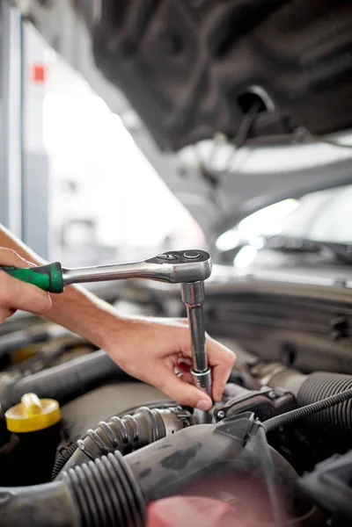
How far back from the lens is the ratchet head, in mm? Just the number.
653

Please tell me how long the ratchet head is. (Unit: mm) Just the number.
58

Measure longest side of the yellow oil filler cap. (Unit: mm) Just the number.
55

